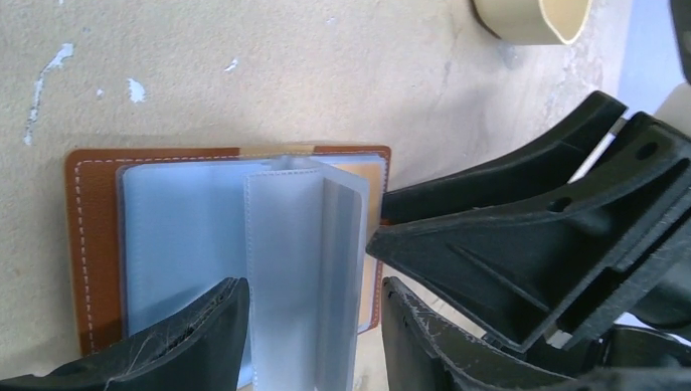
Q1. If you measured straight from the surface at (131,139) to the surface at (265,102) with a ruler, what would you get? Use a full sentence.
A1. The segment joining the surface at (131,139) and the surface at (265,102) has a length of 2.1 in.

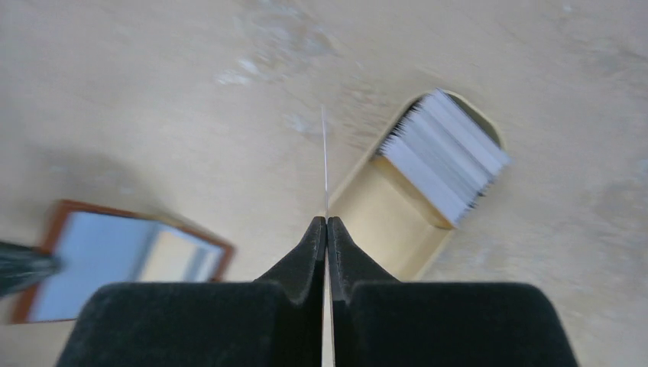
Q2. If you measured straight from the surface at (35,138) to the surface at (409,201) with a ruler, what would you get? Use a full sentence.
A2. The segment joining the surface at (35,138) and the surface at (409,201) has a length of 14.7 in.

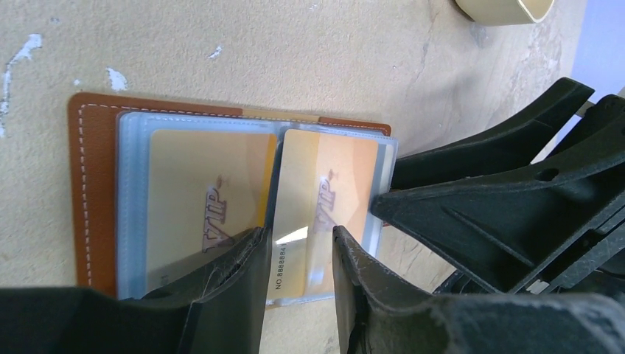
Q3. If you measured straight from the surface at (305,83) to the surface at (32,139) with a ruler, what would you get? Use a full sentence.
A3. The segment joining the surface at (305,83) and the surface at (32,139) has a length of 4.2 in.

